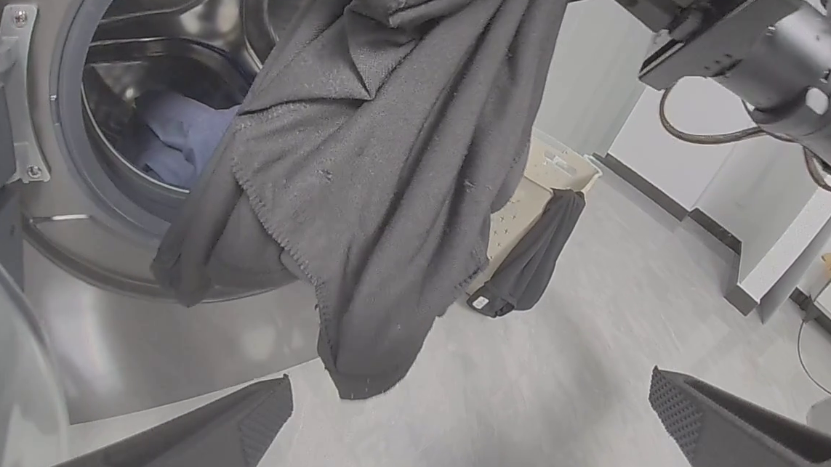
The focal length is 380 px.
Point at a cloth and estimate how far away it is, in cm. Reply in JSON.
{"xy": [518, 283], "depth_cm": 79.6}
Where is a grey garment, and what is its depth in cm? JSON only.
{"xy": [412, 136], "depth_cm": 14.3}
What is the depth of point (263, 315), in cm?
44.2
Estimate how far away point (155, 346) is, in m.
0.34
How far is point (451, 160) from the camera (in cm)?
14.3
